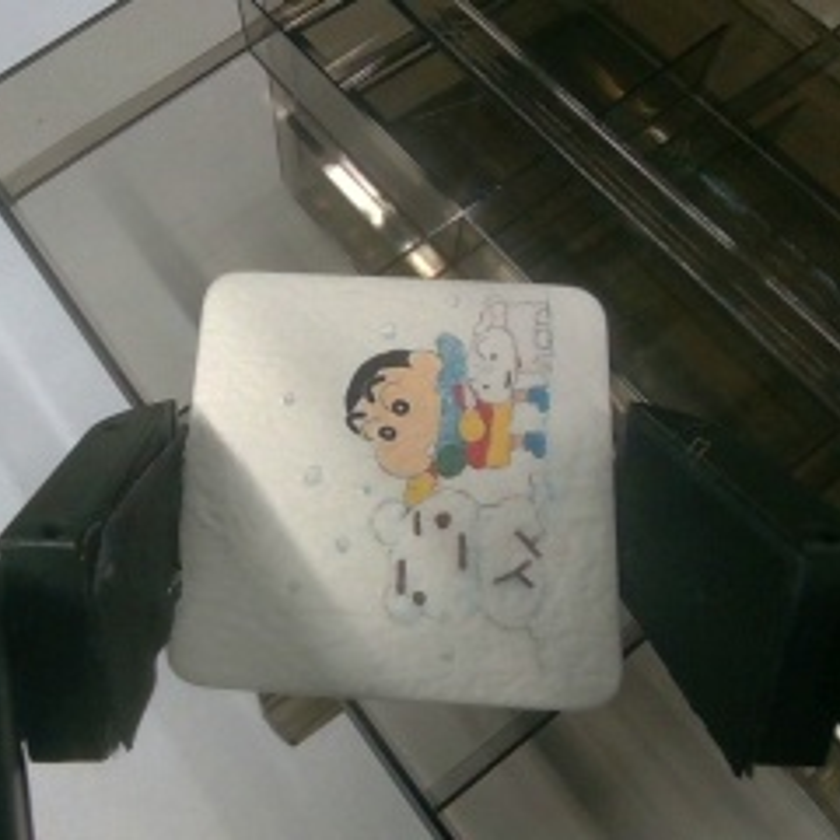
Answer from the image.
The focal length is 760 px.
How wide must the gripper open to fit around the small card?
about 49 mm
What's the z-distance of the small card from the camera?
about 85 mm
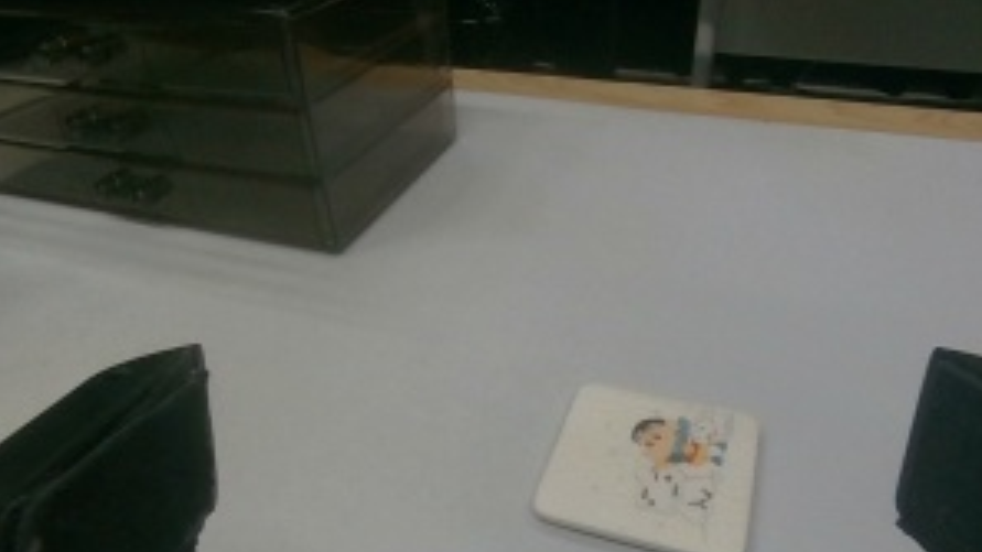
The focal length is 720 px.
How wide must the gripper open to fit around the card?
about 58 mm
What's the z-distance of the box near (203, 87) from the camera?
about 302 mm
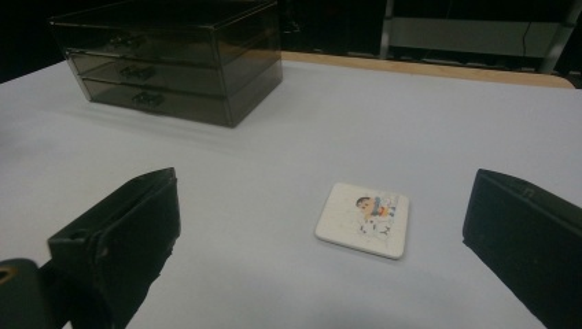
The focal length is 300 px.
What's the z-distance of the box near (176, 58) from the camera?
about 301 mm
